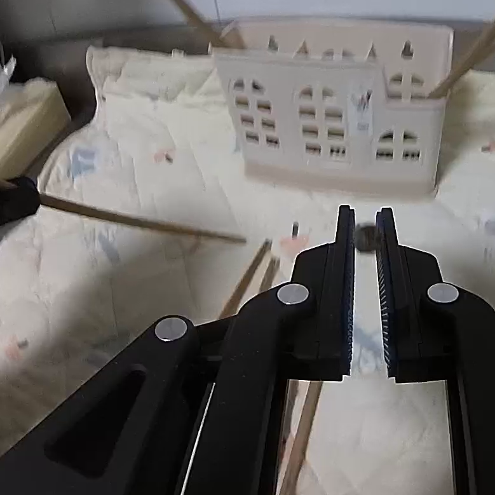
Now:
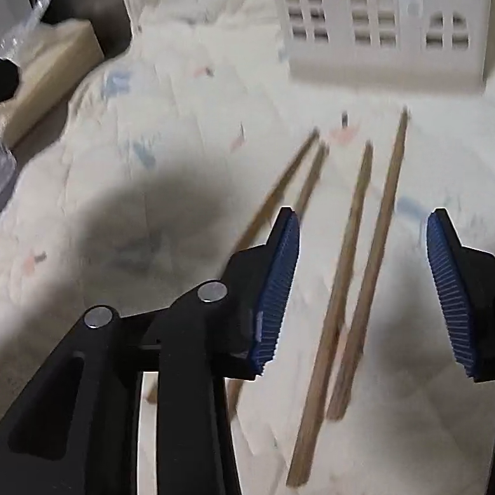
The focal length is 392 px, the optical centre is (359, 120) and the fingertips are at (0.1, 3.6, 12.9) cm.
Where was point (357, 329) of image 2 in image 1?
[301, 438]
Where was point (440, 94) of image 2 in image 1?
[391, 200]
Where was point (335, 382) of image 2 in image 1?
[282, 481]
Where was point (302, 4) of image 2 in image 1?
[253, 112]
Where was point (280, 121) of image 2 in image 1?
[235, 223]
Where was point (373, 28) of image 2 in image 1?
[323, 141]
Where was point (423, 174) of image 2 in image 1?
[367, 293]
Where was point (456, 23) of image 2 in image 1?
[407, 139]
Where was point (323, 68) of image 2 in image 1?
[276, 169]
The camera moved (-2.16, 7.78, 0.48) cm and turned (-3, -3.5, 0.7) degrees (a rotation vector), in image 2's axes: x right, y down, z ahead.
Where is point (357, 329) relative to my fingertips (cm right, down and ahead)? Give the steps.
Same point in image 1: (301, 438)
Lens distortion: too large to triangulate
Estimated depth ≈ 19.2 cm
Right of the camera ≈ -0.1 cm
Down from the camera ≈ 11.4 cm
Offset = (right, down, depth) - fingertips = (-0.1, 11.4, 19.2) - (0.1, 3.6, 12.9) = (-0.2, 7.8, 6.3) cm
Would closing now pinch that exact spot? no
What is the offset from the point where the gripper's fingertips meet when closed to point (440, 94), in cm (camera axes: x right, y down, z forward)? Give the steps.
Same point in image 1: (391, 200)
Lens distortion: small
Without the rotation = (391, 200) rotated by (3, 3.5, -0.7) degrees = (416, 179)
Shift in y = 179 - 94 = 85 px
Pixels from centre = 179 - 120 = 59 px
Depth = (focal length × move down - pixels from centre × move ahead) / shift = (392 × 7.78 - 59 × 0.48) / 85 = (3049.76 - 28.32) / 85 = 3021.44 / 85 = 35.5 cm
Right of the camera = (x - centre x) × depth / focal length = (440 - 359) × 35.5 / 392 = 7.3 cm
Down from the camera = (y - centre y) × depth / focal length = (94 - 120) × 35.5 / 392 = -2.4 cm
Offset = (right, down, depth) - fingertips = (7.3, -2.4, 35.5) - (0.1, 3.6, 12.9) = (7.2, -6.0, 22.6) cm
Would closing now pinch that exact spot? no
